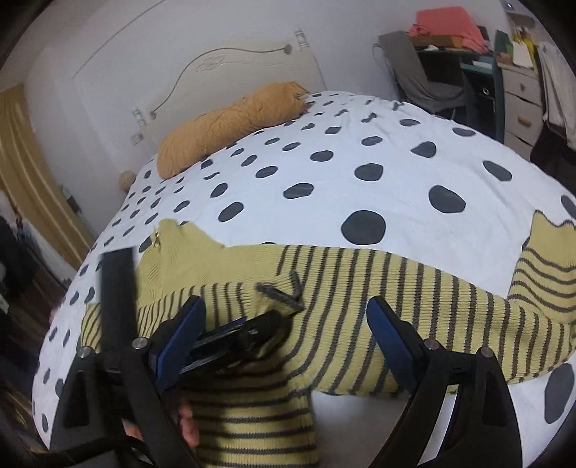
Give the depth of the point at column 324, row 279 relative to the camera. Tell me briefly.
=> 220 millimeters, roughly.
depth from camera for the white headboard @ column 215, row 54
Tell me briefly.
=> Close to 1134 millimeters.
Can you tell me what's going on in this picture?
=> A black robotic gripper is at a striped yellow and dark garment spread out on a bed with a white, dark-spotted cover.
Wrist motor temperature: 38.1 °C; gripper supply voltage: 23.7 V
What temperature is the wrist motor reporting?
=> 38.1 °C
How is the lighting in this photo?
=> Fairly bright and even
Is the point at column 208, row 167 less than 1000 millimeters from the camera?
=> yep
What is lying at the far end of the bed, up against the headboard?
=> It is an orange-brown pillow.
